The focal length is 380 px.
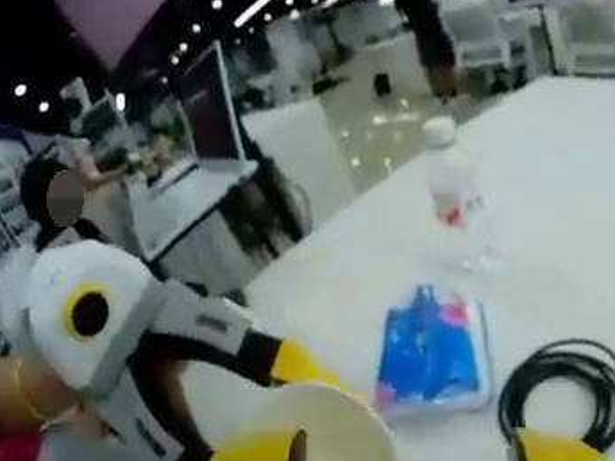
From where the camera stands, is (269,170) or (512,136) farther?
(269,170)

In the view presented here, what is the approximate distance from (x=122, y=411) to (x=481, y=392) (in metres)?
0.266

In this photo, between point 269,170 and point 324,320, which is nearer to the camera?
point 324,320

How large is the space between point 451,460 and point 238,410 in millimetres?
255

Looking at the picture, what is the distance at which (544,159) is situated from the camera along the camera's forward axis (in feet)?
1.743

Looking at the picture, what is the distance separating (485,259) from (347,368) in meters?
0.202

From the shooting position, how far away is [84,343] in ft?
0.517

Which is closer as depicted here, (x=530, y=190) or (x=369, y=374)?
(x=369, y=374)

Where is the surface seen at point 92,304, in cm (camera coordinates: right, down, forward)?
(-10.5, 3.1, 15.8)

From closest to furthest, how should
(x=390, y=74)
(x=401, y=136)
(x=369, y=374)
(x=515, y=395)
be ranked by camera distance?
1. (x=515, y=395)
2. (x=369, y=374)
3. (x=401, y=136)
4. (x=390, y=74)

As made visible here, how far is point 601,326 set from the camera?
0.257m

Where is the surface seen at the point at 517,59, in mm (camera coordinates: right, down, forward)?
(1629, -1486, 2573)

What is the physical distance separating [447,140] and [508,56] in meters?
2.695

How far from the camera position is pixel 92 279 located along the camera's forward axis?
0.515 feet

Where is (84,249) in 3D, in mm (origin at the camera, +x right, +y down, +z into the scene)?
(-107, 6, 158)

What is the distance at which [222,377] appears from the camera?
0.467 meters

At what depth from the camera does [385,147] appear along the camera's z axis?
10.524ft

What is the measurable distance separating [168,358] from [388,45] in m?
4.892

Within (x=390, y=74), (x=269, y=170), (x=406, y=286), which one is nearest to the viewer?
(x=406, y=286)

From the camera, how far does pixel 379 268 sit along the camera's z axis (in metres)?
0.498

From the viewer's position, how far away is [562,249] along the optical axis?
35.9 cm

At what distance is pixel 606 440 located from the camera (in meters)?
0.172

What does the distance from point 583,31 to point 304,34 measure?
12.993ft
